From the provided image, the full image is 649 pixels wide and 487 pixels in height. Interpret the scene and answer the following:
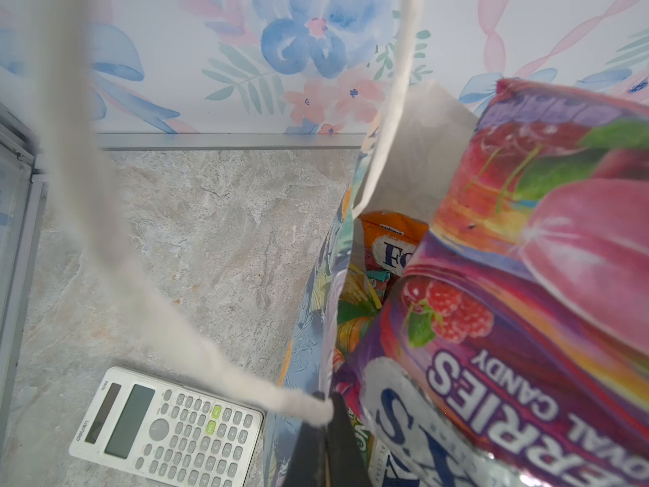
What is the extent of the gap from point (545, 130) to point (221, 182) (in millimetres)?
368

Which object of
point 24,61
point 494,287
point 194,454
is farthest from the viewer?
point 24,61

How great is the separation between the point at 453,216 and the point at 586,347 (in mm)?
46

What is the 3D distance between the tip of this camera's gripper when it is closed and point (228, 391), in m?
0.249

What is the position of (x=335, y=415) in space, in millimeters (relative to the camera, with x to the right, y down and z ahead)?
(3, 47, 78)

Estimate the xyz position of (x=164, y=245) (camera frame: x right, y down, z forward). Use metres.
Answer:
(-0.199, 0.003, 0.344)

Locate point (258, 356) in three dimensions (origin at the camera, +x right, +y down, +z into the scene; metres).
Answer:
(-0.077, 0.125, 0.320)

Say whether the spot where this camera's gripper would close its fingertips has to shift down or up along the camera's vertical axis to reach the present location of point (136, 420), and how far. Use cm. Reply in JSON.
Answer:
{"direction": "down", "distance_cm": 11.3}

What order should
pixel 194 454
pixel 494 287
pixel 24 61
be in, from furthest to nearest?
pixel 24 61
pixel 194 454
pixel 494 287

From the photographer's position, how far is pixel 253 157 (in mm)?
399

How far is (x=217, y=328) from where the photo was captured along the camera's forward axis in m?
0.323

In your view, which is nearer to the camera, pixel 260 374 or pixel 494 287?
pixel 494 287

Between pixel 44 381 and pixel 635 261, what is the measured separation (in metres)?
0.443

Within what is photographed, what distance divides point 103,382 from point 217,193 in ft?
0.758

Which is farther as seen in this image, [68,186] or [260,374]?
[68,186]

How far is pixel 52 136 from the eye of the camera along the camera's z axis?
351 millimetres

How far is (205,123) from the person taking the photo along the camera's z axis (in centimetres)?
40.5

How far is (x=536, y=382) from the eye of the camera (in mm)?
66

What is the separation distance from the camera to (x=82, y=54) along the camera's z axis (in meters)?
0.291

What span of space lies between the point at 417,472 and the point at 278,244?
0.299m

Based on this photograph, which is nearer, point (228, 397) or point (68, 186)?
point (228, 397)

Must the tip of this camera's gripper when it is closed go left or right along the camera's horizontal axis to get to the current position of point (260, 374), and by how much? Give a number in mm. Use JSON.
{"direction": "left", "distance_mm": 75}

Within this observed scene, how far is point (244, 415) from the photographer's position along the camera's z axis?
0.939 ft

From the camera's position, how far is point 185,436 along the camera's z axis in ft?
0.899

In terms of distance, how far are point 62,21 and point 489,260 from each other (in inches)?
16.02

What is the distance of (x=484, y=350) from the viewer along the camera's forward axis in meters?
0.073

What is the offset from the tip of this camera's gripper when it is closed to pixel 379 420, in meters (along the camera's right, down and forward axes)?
(0.019, 0.008, 0.006)
